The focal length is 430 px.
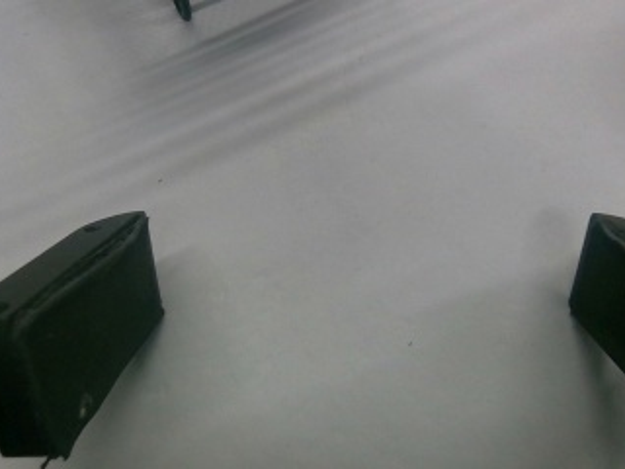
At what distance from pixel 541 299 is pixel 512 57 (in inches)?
2.94

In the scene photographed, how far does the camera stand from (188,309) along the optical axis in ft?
0.333

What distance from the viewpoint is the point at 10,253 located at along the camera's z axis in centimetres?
10.9

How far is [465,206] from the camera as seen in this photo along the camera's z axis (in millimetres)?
107

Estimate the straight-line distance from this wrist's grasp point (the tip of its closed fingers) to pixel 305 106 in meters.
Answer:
0.044

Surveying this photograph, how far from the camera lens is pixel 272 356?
9.6 cm

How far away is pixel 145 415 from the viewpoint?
0.093m

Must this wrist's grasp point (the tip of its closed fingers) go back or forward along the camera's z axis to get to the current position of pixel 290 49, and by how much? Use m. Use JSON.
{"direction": "forward", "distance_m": 0.019}

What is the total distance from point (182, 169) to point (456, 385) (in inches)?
3.42

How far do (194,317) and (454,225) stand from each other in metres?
0.067

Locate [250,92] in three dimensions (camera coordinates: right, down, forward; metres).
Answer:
(-0.018, -0.041, 0.124)

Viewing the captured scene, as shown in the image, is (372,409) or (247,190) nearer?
(372,409)

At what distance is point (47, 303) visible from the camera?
60mm

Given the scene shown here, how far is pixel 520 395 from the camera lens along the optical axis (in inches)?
3.53

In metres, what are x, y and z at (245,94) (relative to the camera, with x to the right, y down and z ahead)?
(-0.019, -0.040, 0.124)

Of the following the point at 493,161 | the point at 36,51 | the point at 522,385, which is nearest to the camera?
the point at 522,385

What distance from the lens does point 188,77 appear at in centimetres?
12.7

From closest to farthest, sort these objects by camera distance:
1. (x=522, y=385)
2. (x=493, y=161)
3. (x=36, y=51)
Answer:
(x=522, y=385), (x=493, y=161), (x=36, y=51)

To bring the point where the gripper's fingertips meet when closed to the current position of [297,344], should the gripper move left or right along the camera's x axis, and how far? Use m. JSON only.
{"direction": "left", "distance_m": 0.020}

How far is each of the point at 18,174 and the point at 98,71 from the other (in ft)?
0.125

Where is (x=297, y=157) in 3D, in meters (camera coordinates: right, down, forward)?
(-0.004, -0.021, 0.115)

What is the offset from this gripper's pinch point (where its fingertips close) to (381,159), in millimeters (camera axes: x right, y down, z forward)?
(2, -22, 3)

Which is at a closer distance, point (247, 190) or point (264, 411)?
point (264, 411)

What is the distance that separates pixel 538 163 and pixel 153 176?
10.3 cm

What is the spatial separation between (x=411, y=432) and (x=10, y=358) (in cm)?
7.3

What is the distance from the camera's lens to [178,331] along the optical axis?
0.327 feet
